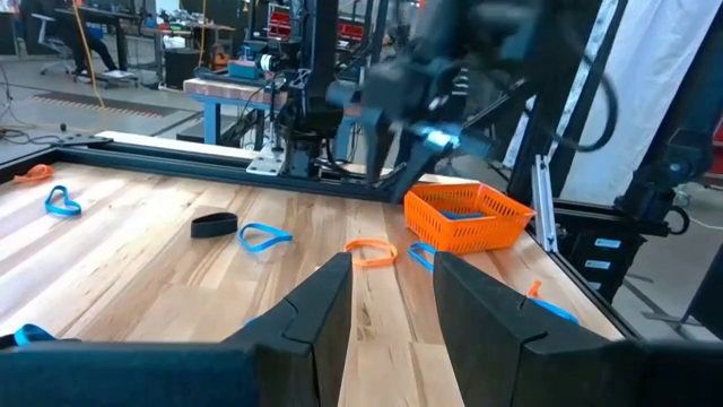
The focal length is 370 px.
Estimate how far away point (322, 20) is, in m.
0.496
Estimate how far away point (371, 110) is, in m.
0.329
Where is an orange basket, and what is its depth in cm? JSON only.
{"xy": [460, 236], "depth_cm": 44.7}
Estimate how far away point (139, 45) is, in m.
4.768
